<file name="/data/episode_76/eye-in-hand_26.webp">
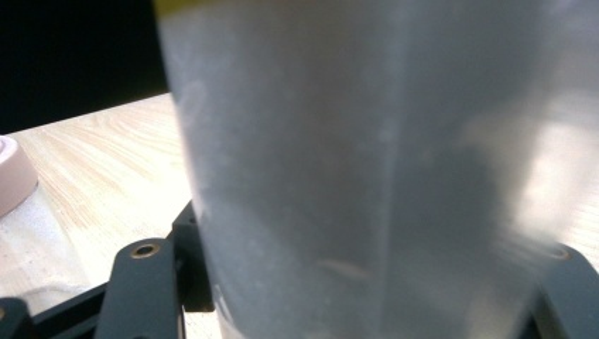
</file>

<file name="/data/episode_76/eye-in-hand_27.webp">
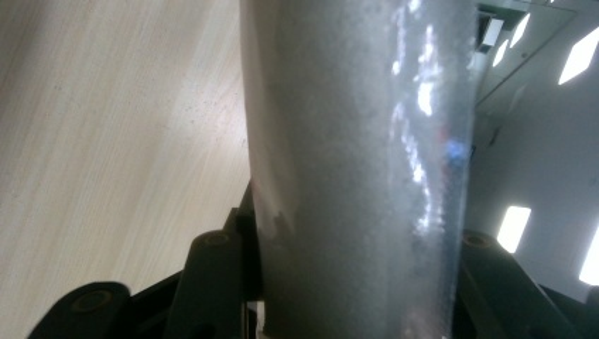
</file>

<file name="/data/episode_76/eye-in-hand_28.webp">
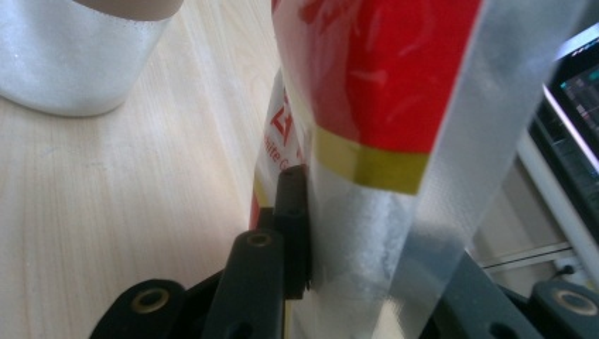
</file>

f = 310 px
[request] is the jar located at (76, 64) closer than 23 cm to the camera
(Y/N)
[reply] Y
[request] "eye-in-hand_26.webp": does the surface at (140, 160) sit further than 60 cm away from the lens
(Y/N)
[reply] N
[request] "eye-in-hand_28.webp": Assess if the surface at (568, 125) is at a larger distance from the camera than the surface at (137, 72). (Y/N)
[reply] Y
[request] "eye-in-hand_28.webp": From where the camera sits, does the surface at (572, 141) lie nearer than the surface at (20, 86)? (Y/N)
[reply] N
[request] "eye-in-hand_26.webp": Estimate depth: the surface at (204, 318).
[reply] 14.8 cm.
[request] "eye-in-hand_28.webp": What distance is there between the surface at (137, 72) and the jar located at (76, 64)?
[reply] Approximately 3.3 cm.
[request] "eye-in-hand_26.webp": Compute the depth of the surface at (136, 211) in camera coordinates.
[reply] 23.4 cm or so.
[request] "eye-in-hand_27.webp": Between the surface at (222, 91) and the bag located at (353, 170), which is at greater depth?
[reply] I think the surface at (222, 91).
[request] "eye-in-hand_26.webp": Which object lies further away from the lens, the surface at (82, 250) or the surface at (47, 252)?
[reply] The surface at (82, 250) is further away.
